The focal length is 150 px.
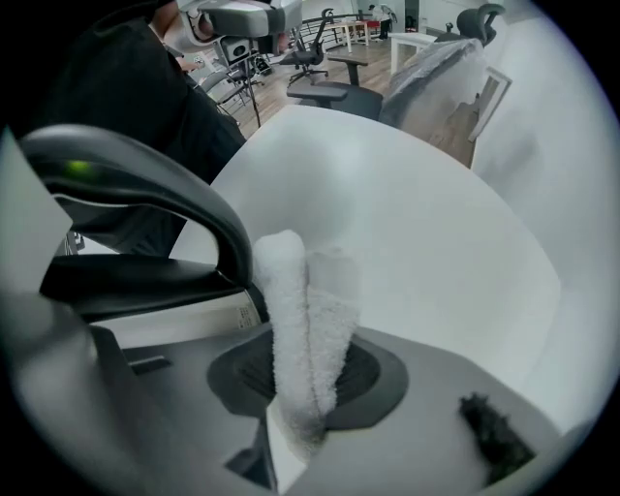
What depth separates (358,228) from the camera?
138mm

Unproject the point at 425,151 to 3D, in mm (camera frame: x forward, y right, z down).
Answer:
(131, 140, -115)

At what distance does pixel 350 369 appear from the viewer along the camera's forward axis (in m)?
0.066

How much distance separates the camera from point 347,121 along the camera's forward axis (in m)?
0.168

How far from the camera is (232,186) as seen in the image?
199 mm

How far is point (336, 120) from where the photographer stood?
0.570 ft

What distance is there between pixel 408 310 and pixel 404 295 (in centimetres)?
1.4

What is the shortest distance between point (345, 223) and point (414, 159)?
0.116 m

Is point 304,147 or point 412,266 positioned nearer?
point 412,266

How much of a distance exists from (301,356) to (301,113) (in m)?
0.312

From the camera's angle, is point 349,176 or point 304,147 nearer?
point 349,176

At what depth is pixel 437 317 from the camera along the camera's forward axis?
0.333 feet

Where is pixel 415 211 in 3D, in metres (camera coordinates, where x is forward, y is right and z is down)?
(0.125, 0.104, -0.034)

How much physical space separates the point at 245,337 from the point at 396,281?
0.126 m

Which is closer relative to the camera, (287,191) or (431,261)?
(431,261)

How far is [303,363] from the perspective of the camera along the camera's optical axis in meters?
0.070

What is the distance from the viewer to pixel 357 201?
5.64 inches
